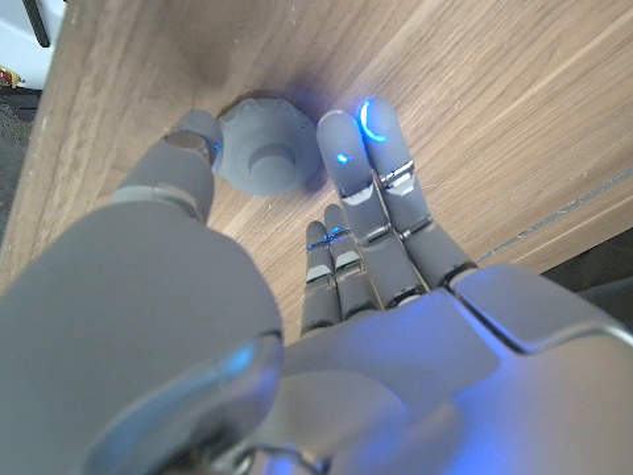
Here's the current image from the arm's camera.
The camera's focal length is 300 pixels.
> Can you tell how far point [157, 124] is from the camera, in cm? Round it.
about 16 centimetres
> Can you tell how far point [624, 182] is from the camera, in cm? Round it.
about 32 centimetres
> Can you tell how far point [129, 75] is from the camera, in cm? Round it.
about 14 centimetres
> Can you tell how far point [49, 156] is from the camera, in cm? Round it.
about 17 centimetres
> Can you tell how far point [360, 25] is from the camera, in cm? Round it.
about 14 centimetres
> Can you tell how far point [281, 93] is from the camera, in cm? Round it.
about 16 centimetres
